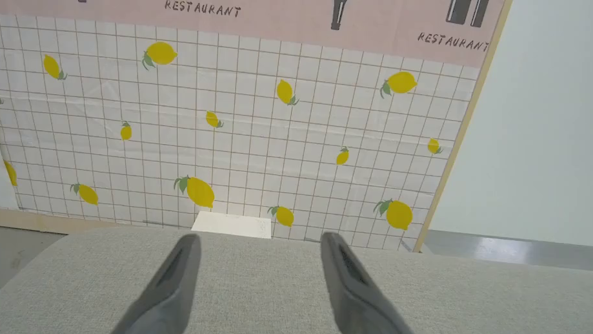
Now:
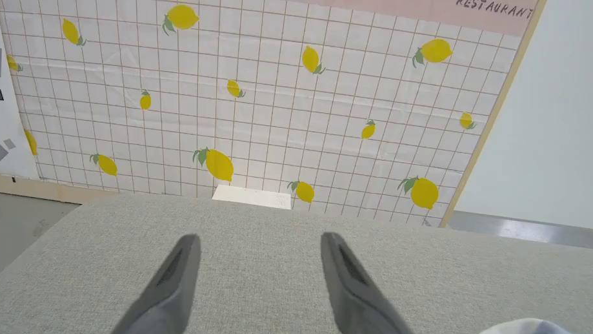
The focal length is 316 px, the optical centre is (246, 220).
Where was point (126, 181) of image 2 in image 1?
[107, 210]
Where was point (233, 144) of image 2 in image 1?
[214, 172]
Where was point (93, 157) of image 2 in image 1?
[73, 187]
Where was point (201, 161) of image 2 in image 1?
[182, 189]
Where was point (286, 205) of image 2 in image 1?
[267, 230]
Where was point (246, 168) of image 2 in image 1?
[226, 194]
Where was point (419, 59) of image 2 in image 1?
[386, 90]
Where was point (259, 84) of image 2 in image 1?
[237, 115]
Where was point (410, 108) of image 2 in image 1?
[380, 136]
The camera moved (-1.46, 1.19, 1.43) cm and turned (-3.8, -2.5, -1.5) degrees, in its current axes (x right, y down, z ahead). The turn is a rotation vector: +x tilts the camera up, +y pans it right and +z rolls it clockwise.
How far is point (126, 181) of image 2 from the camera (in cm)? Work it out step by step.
Match in image 1: (107, 210)
Lens distortion: small
With the camera's turn undone = (107, 210) rotated by (3.8, 2.5, 1.5) degrees = (123, 186)
Disparity in y = 186 - 181 = 5 px, too small to triangulate
Estimated depth ≈ 98.5 cm
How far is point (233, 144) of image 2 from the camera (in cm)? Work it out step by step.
Match in image 1: (214, 172)
Lens distortion: small
With the camera's turn undone = (214, 172) rotated by (3.8, 2.5, 1.5) degrees = (229, 150)
Disparity in y = 150 - 144 = 6 px, too small to triangulate
Estimated depth ≈ 88.6 cm
